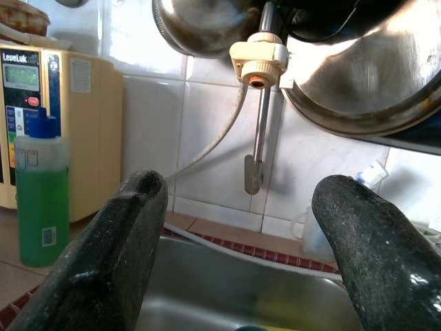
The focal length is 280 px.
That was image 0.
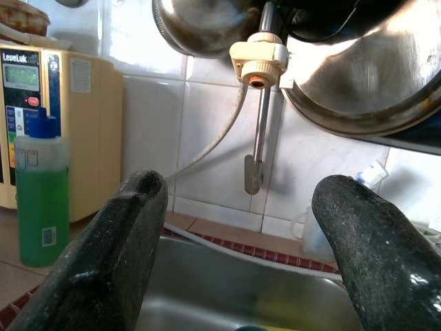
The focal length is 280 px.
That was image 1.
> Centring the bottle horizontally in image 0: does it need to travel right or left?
right
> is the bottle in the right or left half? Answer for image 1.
left
